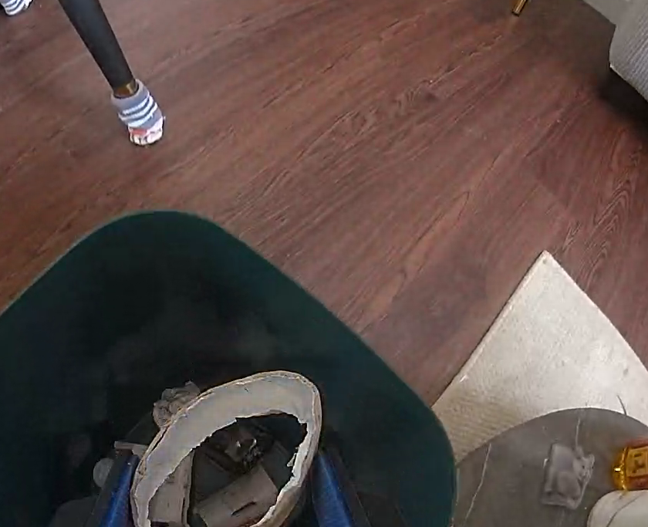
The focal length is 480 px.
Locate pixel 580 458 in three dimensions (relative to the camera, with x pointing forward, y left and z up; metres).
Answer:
(0.358, -0.242, -0.160)

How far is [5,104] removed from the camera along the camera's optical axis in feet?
1.96

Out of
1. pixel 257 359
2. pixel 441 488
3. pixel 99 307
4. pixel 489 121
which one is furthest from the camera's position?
pixel 489 121

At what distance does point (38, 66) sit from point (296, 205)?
513mm

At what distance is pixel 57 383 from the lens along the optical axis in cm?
26.7

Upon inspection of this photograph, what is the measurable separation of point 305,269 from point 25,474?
0.36 m

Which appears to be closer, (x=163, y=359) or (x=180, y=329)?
(x=180, y=329)

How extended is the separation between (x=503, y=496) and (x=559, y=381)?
256 mm

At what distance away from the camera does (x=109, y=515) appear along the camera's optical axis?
0.248 ft

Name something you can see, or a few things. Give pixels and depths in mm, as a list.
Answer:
- beige rug (559, 355): 553 mm
- paper tape roll (227, 471): 408 mm

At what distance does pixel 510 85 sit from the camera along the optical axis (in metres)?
0.80

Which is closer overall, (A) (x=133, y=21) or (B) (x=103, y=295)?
(B) (x=103, y=295)

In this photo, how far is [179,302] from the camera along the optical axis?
0.30 metres

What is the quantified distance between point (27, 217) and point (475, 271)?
572mm

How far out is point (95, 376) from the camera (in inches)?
12.34

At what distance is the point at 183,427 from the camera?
0.14 metres

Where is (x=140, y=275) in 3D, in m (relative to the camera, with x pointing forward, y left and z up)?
(0.259, 0.105, -0.005)

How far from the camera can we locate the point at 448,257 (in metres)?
0.59
